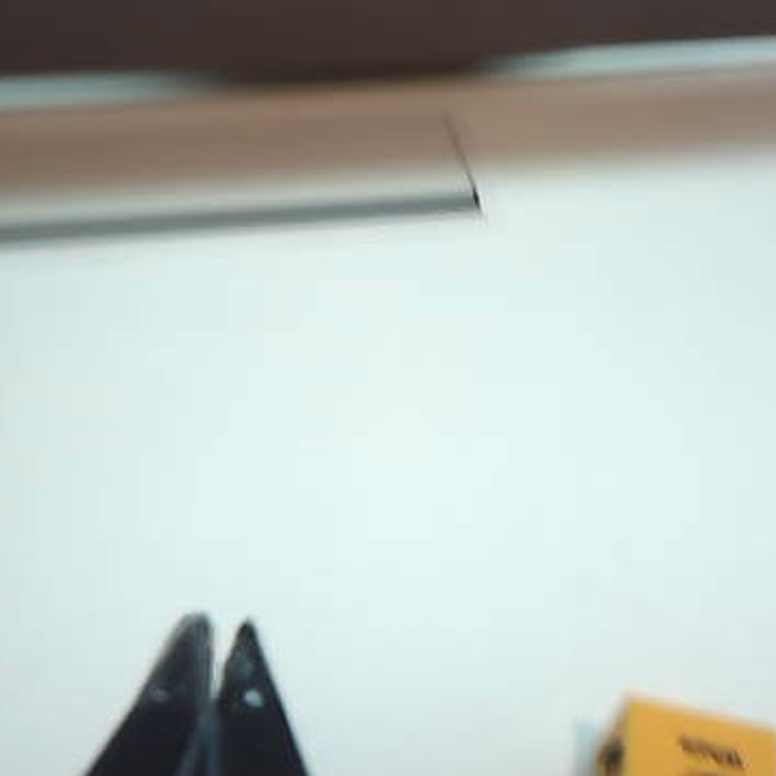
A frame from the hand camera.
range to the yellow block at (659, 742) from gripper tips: 11.5 inches
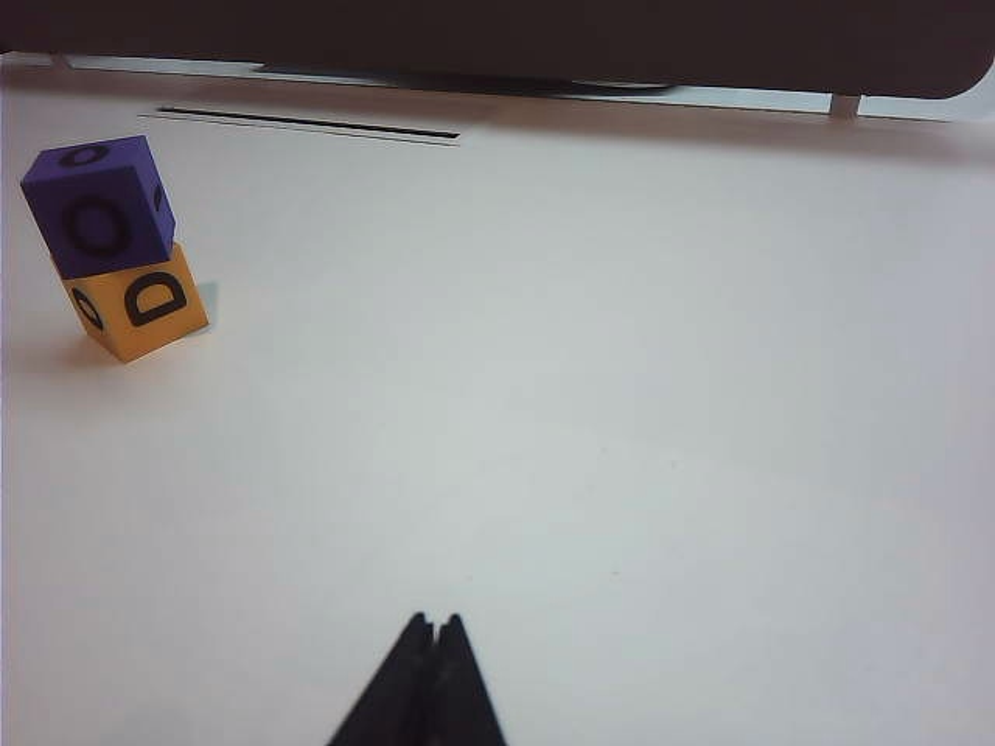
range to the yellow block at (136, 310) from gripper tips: 13.3 inches
